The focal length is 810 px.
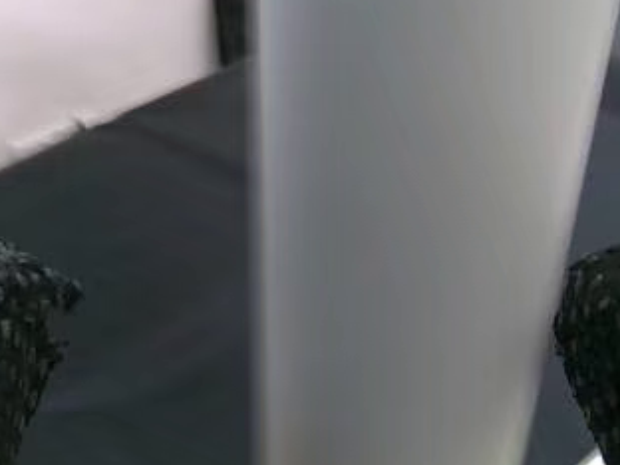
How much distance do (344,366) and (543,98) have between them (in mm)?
34

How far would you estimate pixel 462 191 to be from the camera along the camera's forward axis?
2.93 inches

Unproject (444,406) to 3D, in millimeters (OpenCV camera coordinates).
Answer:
(15, 19, 92)

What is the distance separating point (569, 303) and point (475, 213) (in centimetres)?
2.6

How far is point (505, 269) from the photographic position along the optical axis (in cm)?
8.4

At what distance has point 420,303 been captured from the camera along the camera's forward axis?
0.08 meters

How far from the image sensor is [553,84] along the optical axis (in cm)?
7.2

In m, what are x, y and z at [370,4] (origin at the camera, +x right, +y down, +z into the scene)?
(0.005, -0.018, 0.066)

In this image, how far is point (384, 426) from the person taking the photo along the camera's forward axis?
0.09m

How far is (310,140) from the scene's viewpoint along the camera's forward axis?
0.247 feet

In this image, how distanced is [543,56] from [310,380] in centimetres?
4.1

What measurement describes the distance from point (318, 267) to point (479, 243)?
16 millimetres

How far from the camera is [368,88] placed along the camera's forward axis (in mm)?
70

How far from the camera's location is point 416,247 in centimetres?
7.8

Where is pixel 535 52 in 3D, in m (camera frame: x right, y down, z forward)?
(0.019, -0.015, 0.069)

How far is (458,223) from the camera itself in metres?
0.08
